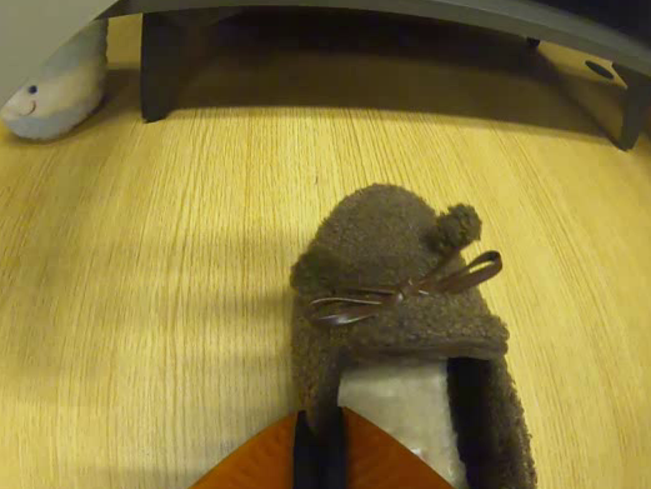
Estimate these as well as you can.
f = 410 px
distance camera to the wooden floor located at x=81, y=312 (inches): 7.5
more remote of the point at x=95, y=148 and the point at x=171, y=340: point at x=95, y=148
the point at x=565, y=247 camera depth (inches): 10.1
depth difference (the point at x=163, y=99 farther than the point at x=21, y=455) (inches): 5.6
